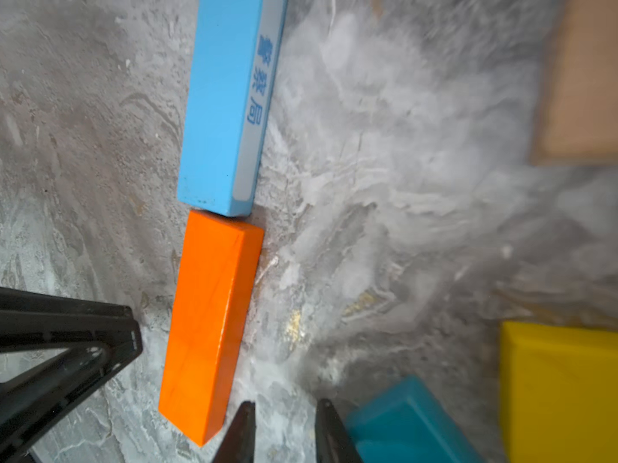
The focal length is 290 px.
[request] On which side, left or right, of the fingers is the orange bar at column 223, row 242?
[reply] left
[request] Robot self-check: advance 20 millimetres in gripper direction; still short of the orange bar?
[reply] yes
[request] From the jaws, how far left or right is the yellow block?
[reply] right: 64 millimetres
